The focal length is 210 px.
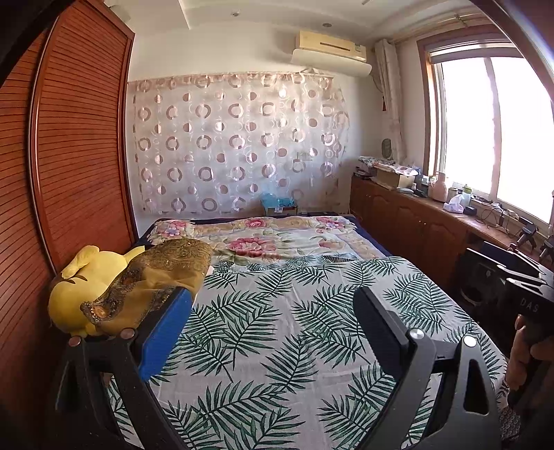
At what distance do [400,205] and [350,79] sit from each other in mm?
1500

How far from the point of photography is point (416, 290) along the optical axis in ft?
1.280

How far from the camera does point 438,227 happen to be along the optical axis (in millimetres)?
1153

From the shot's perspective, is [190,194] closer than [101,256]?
No

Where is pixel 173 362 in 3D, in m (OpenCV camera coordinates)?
(-0.143, 0.190, 0.247)

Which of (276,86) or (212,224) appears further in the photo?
(276,86)

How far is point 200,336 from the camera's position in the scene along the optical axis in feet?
0.988

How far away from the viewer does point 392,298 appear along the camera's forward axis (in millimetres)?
379

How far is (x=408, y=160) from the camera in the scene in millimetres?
1780

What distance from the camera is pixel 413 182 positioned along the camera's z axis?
159.5 cm

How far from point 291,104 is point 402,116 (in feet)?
3.892

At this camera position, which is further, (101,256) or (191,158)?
(191,158)

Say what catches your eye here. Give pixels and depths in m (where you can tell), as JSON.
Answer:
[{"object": "golden-brown embroidered cloth", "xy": [156, 277], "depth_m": 0.361}, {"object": "palm-leaf sheet", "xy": [277, 329], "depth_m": 0.325}, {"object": "yellow plush toy", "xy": [80, 287]}, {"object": "floral blanket", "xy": [277, 239], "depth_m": 1.287}, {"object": "slatted wooden wardrobe", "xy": [76, 145]}]

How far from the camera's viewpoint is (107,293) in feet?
0.998

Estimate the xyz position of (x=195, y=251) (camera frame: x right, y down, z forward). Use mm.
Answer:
(-173, 42, 462)

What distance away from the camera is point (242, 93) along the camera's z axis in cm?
172.9

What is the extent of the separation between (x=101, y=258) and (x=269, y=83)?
6.620 feet

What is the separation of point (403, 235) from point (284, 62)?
199.1 cm
